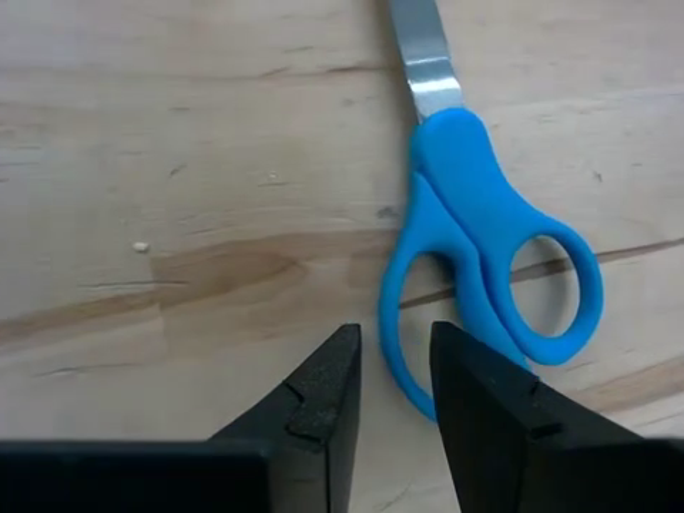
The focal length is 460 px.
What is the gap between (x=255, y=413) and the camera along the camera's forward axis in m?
0.064

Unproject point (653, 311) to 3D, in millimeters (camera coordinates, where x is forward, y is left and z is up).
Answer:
(121, -84, -15)

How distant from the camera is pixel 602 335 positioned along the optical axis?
11.9cm

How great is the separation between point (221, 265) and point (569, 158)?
86 mm

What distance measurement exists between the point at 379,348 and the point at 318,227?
0.103 ft

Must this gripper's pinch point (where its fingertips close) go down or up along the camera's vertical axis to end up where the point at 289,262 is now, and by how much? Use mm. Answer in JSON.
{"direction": "up", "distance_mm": 19}

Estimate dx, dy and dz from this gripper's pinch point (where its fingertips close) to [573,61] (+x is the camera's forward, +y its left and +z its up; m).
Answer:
(0.000, -0.043, 0.067)

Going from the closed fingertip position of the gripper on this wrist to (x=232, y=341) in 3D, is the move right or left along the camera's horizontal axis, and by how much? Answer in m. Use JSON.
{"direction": "left", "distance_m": 0.036}

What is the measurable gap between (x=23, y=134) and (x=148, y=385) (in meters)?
0.055

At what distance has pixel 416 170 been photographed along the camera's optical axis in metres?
0.103

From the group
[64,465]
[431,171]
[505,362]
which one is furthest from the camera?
[431,171]

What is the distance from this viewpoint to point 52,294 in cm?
9.2

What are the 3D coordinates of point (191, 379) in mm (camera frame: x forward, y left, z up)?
(99, 32, -26)

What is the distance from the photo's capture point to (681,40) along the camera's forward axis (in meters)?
0.114

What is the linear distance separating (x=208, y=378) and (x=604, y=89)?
11.6 cm

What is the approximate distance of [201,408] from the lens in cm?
10.0

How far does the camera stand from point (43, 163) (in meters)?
0.090

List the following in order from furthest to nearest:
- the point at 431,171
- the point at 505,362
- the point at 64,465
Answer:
the point at 431,171
the point at 505,362
the point at 64,465

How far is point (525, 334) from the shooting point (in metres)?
0.108

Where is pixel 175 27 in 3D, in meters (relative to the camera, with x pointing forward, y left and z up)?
(0.092, 0.033, 0.045)

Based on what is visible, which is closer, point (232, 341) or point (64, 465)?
point (64, 465)

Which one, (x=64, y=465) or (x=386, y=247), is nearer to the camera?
(x=64, y=465)

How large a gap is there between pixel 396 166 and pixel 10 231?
79 mm

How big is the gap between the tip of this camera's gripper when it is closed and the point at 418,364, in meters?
0.008

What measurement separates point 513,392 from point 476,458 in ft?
0.049

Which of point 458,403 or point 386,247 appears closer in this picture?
point 458,403

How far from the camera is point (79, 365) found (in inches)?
3.73
